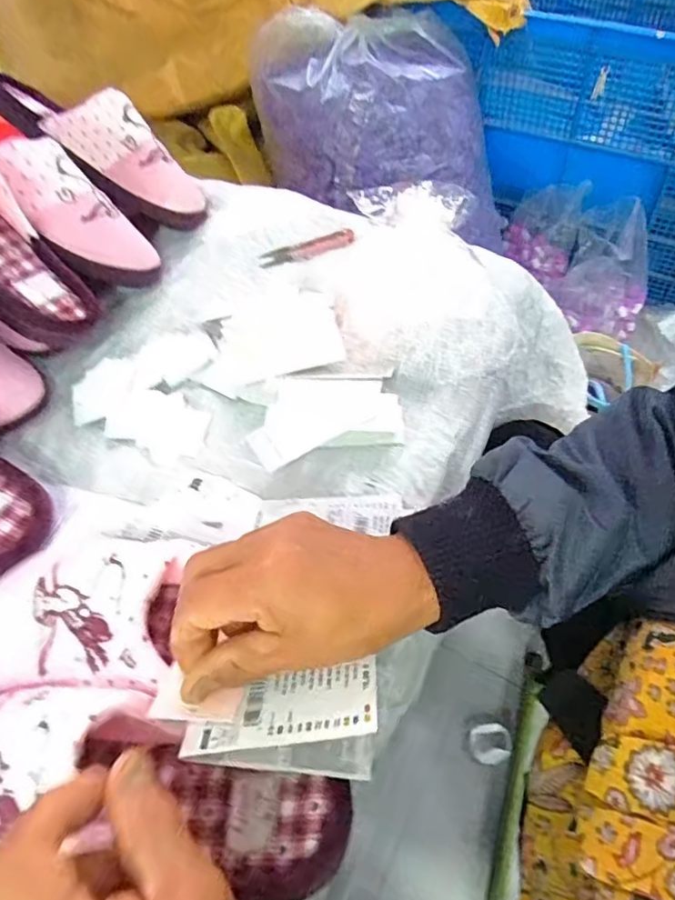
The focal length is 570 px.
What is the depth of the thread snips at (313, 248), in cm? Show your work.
Edge pixels: (260, 264), (355, 235)
True size ≈ 10.7 cm
Size in pixels = √((355 − 260)² + (264 − 235)²) = 99 px
Depth = focal length × true size / size in pixels = 570 × 10.7 / 99 = 61.6 cm
